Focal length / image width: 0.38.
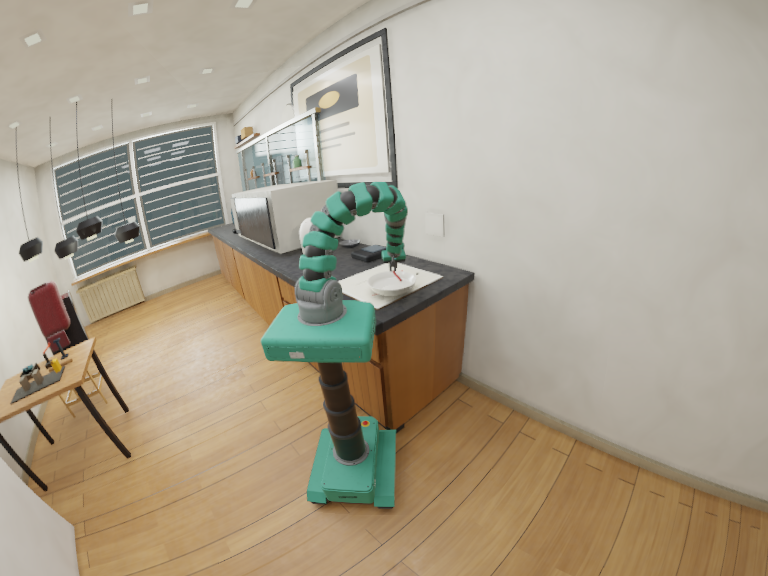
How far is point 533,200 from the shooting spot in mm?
1306

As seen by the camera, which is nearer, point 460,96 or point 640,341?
point 640,341

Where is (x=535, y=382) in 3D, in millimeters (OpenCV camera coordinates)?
(976, 609, 1623)

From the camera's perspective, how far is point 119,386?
2.00 meters

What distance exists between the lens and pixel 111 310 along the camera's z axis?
133.92 inches

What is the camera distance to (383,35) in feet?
4.94

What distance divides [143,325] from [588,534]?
5.21 m

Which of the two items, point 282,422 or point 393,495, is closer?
point 393,495

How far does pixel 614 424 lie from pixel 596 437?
16.4cm

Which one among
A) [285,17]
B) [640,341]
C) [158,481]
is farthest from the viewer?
[285,17]

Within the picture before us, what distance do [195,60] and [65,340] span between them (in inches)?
117.05

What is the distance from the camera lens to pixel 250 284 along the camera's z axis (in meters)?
3.10

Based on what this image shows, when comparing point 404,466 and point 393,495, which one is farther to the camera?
point 404,466

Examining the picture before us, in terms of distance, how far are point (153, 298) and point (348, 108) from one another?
4696 mm

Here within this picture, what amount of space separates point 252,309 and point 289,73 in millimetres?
2931

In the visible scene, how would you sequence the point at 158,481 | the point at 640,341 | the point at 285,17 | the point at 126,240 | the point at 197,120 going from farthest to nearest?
the point at 197,120, the point at 126,240, the point at 285,17, the point at 158,481, the point at 640,341

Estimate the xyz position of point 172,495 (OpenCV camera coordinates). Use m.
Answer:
(-1.340, 1.315, 1.145)

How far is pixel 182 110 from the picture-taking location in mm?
3116

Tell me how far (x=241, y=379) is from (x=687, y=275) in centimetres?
312.6

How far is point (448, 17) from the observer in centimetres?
115.5

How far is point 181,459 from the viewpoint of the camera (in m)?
1.42

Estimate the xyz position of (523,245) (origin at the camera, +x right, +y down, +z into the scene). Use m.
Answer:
(0.757, -0.231, 1.437)

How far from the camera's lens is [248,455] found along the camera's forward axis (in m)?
1.54
